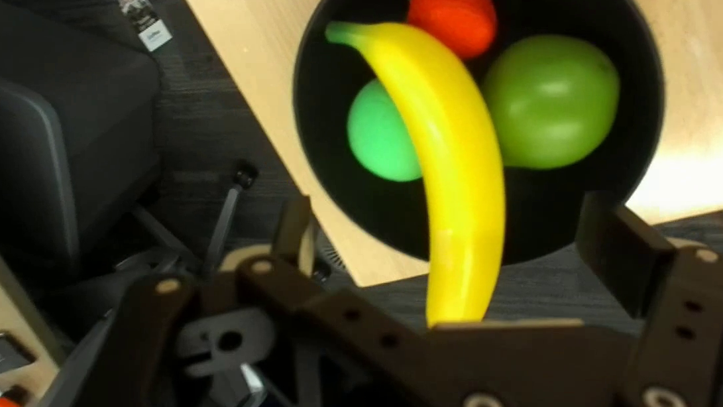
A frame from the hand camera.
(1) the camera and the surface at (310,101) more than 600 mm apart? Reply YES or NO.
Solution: NO
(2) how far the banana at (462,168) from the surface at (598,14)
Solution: 109 mm
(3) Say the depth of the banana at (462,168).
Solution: 214 mm
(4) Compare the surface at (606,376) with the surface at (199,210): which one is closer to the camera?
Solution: the surface at (606,376)
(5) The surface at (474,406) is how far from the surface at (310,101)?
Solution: 220 mm
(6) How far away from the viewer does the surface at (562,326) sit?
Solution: 94 mm
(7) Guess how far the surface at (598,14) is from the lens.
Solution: 237 mm
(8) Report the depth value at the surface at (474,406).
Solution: 69 mm
